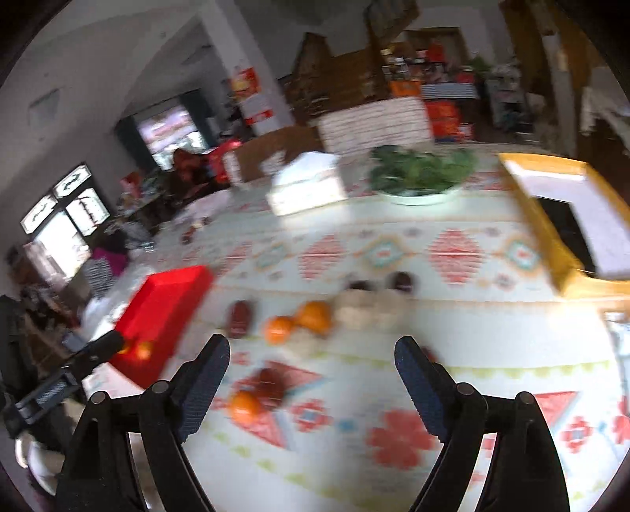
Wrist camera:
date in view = yes
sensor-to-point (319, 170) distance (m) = 0.445
